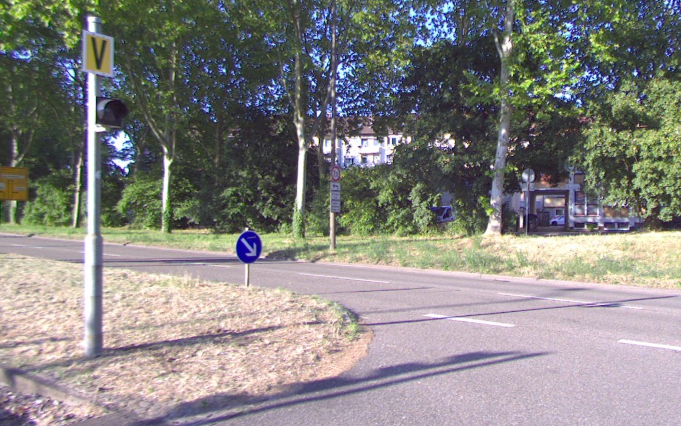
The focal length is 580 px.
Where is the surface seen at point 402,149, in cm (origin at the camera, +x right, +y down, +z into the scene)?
(312, -303, 2900)

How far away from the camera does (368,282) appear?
1361 cm

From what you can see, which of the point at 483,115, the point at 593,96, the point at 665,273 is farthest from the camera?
the point at 483,115

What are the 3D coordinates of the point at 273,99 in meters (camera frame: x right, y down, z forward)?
(-4.48, -7.52, 40.75)

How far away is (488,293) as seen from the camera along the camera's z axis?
1191cm

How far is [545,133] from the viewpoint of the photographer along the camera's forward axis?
2705 cm

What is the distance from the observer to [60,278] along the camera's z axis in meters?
11.9

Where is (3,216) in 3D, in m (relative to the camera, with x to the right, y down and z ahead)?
(-31.33, 0.32, 57.86)

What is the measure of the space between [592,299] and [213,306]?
7389 mm

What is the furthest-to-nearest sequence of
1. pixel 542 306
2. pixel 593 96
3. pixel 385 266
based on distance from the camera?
pixel 593 96 → pixel 385 266 → pixel 542 306

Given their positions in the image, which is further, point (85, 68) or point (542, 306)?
point (542, 306)

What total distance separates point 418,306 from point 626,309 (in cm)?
372

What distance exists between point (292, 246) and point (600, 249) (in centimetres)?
1163

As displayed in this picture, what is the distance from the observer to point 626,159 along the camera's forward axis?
2388 centimetres

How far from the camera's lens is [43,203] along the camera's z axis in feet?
187

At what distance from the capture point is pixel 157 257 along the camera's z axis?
68.0 ft

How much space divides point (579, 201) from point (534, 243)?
32317mm

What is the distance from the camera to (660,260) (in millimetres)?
16199

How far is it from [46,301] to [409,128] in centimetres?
2052

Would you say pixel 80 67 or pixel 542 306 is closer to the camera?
pixel 80 67

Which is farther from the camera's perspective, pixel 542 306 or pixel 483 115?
pixel 483 115

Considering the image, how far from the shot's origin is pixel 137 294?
33.7ft

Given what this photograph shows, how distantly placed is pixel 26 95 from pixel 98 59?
2014 inches
